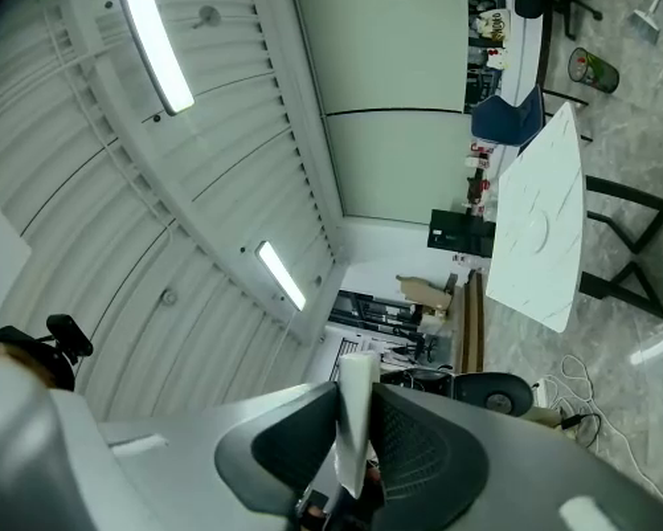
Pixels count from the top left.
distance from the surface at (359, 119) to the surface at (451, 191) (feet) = 5.8
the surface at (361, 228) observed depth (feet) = 12.8
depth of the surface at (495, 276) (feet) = 2.9
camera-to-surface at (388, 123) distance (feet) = 8.1
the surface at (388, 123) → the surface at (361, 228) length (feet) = 6.3
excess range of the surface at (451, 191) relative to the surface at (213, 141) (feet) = 3.5
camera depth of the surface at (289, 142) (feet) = 8.9
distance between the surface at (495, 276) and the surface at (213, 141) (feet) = 8.3
